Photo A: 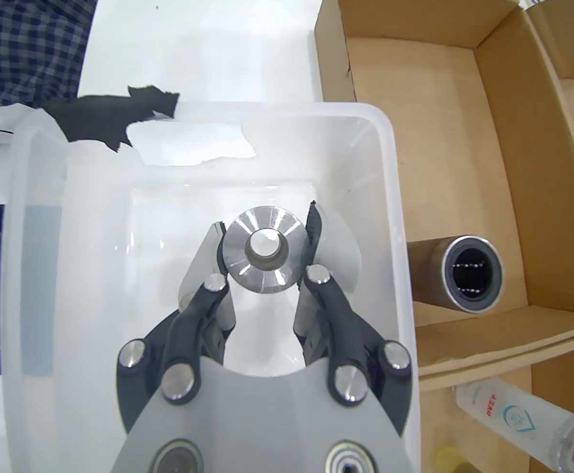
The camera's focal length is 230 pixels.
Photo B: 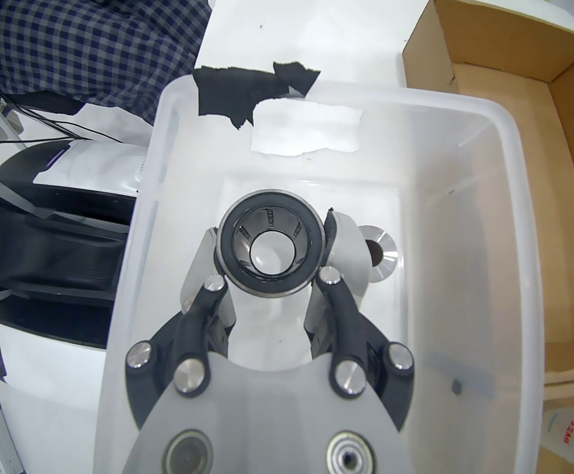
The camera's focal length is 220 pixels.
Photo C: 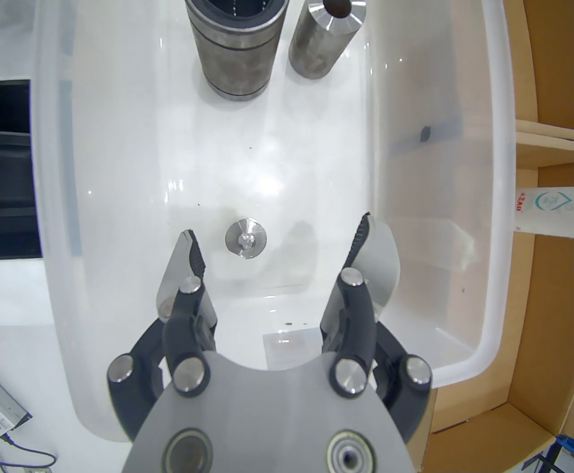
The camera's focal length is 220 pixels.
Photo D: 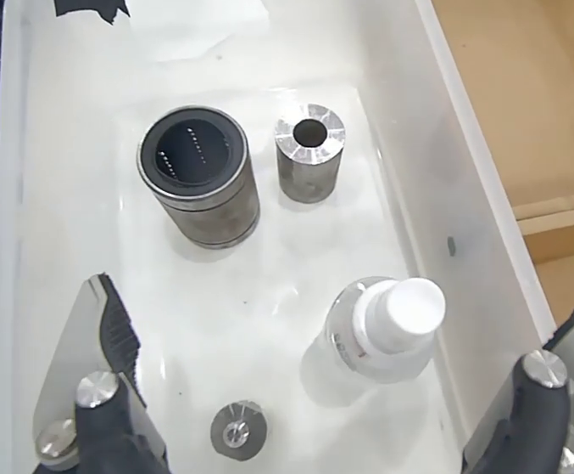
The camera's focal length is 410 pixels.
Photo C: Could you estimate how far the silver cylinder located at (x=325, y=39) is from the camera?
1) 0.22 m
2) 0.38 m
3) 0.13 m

3

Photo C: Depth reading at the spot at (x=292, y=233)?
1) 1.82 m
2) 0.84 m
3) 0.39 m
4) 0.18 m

4

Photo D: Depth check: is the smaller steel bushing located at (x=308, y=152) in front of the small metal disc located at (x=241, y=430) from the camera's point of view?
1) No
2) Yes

1

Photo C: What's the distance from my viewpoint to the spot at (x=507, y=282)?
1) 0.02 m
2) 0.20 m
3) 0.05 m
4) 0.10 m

4

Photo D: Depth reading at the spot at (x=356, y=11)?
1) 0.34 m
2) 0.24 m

2

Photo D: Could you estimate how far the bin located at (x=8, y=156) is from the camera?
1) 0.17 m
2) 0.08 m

1

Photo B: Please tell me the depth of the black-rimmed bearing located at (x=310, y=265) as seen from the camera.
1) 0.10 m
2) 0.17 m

1

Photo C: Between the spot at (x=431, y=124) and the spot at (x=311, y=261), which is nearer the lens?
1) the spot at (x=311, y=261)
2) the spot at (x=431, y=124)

2

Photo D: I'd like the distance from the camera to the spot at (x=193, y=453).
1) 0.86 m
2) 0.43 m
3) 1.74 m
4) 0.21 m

4

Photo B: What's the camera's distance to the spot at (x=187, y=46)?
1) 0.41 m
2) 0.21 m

1

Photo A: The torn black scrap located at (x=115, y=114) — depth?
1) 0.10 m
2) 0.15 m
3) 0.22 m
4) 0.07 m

1

